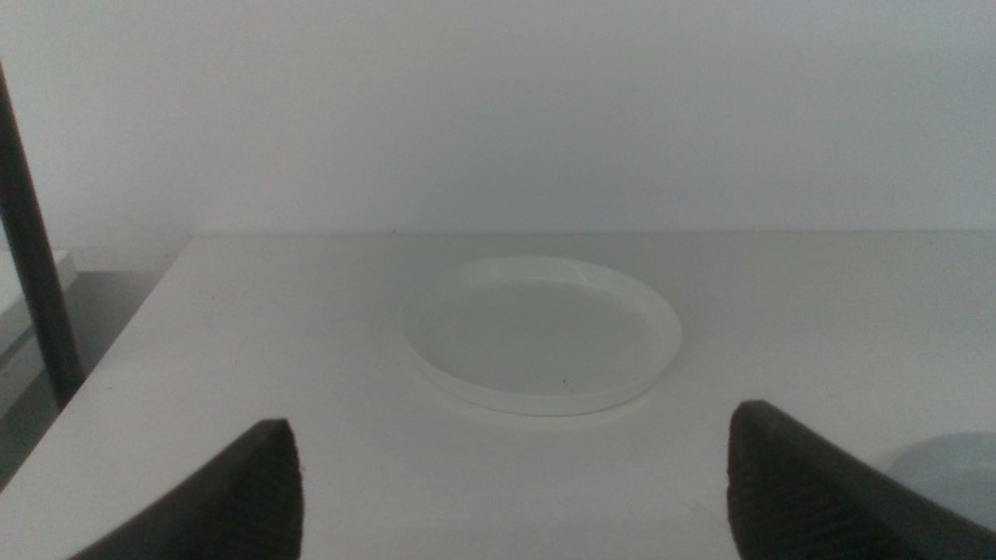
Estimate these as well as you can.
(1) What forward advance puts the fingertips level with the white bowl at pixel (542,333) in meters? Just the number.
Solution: 0.336
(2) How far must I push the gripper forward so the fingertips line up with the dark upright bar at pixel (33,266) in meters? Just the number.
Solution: 0.279
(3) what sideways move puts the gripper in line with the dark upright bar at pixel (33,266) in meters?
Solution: left: 0.266
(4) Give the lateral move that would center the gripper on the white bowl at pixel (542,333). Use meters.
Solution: right: 0.027
